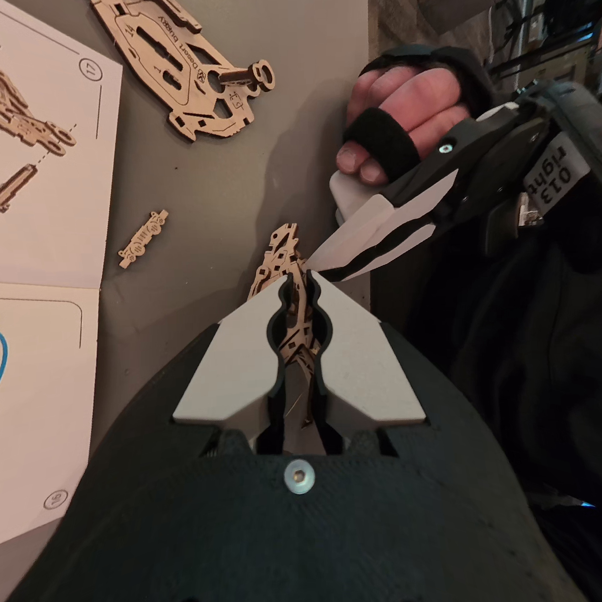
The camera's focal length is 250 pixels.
[request] is the surface at x=60, y=101 further away than 4 centimetres from cam
True or false?
[reply] true
[request] What's the camera depth reading for the surface at x=208, y=557? No need to be exact.
[reply] roughly 4 centimetres
[request] Please tell me the depth of the surface at x=227, y=198 as seen from the camera. No need to be exact.
[reply] roughly 14 centimetres
[request] Tell me the distance from the viewpoint to the surface at x=454, y=107. No need to be exact.
[reply] roughly 15 centimetres
[request] Identify whichever of the surface at x=208, y=342 and the surface at x=139, y=336 lies farther from the camera.
[reply] the surface at x=139, y=336
